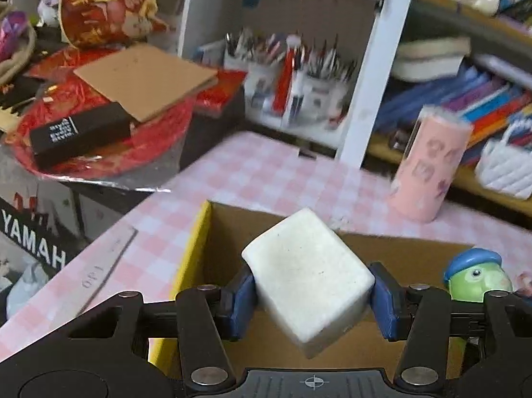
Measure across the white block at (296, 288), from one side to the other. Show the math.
Real size ≈ 4.0 cm
Opposite edges: (268, 311), (348, 247)
Size in the image = sqrt((348 - 268)^2 + (311 - 247)^2) = 102 px
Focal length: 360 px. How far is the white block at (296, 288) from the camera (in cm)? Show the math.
Depth = focal length * real size / size in the image = 360 * 4.0 / 102 = 14.1 cm
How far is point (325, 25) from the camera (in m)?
0.832
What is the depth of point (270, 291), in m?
0.130
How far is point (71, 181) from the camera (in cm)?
42.1
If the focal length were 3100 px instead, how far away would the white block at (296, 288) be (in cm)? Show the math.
Depth = focal length * real size / size in the image = 3100 * 4.0 / 102 = 121.6 cm
